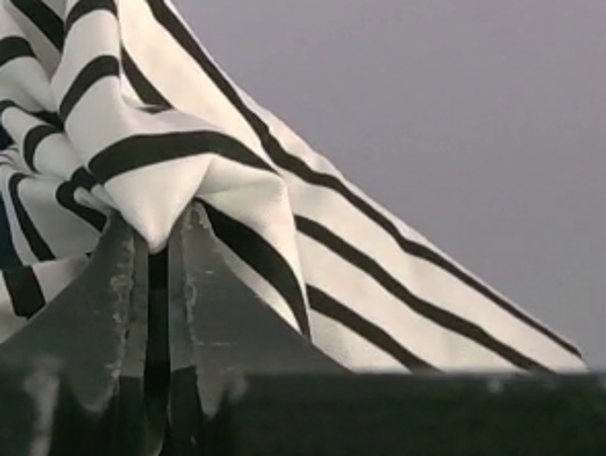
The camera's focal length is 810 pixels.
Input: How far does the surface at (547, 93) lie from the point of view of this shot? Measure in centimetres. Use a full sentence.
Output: From the lens, the surface at (547, 93) is about 40.5cm away.
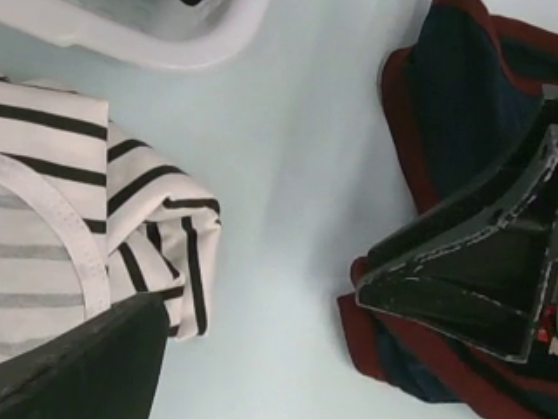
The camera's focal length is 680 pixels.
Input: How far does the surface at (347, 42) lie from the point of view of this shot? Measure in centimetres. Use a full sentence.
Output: From the lens, the surface at (347, 42) is about 41.2cm away.
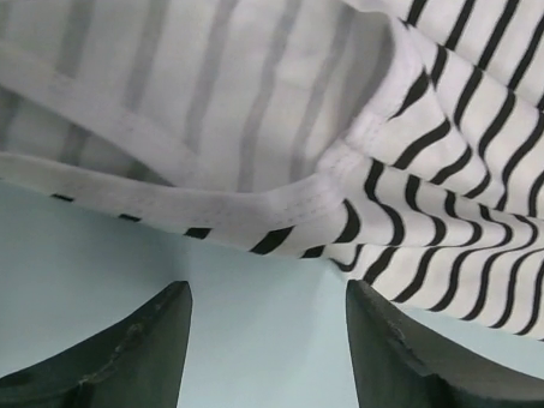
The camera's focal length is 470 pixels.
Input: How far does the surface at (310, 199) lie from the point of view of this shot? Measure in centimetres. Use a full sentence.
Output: From the lens, the surface at (310, 199) is about 13.7cm away.
